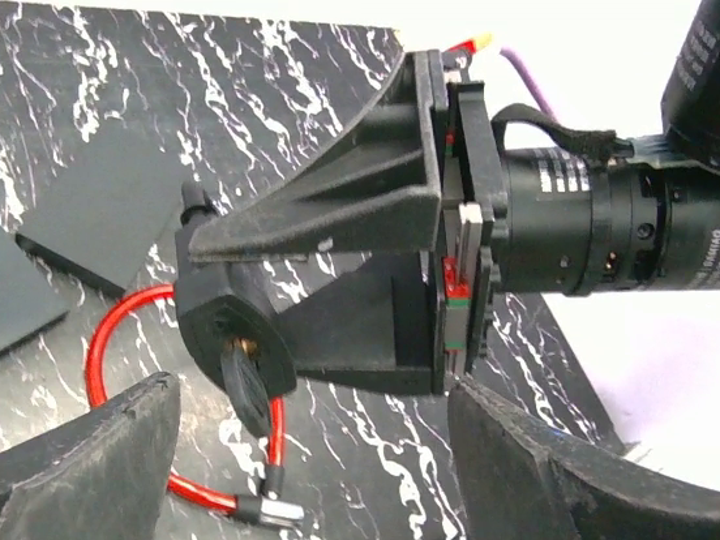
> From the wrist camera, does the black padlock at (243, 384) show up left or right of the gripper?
left
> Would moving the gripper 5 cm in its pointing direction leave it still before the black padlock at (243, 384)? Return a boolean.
false
